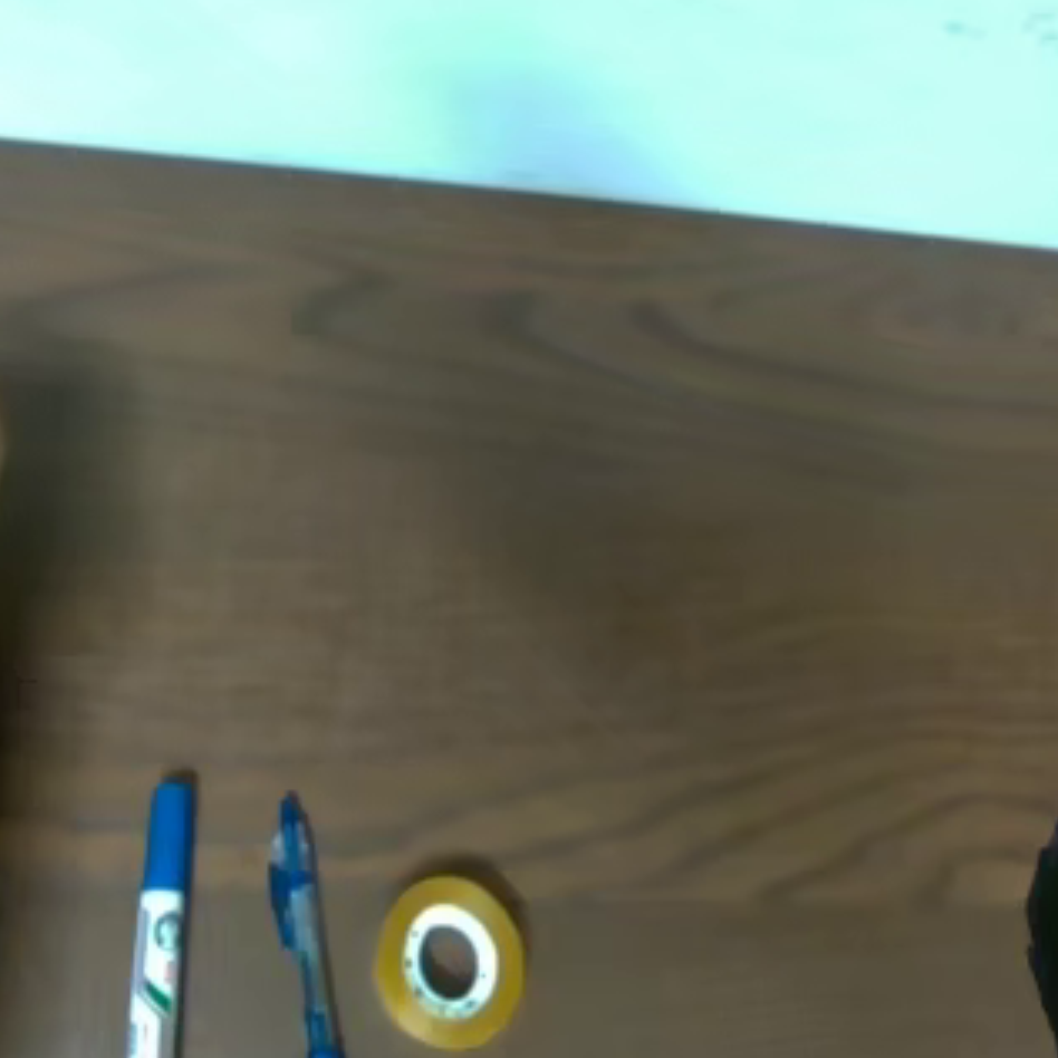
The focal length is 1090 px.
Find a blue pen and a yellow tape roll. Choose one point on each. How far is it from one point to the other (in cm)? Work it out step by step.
Blue pen: at (165, 872), depth ≈ 39.1 cm
Yellow tape roll: at (450, 1016), depth ≈ 38.1 cm
Difference across the image ≈ 11.4 cm
Depth difference = 39.1 - 38.1 = 1.0 cm
Straight-line distance = sqrt(difference across the image^2 + depth difference^2) = sqrt(11.4^2 + 1.0^2) = 11.4 cm
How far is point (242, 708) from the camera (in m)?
0.433
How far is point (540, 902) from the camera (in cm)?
41.7
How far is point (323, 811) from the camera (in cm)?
42.0
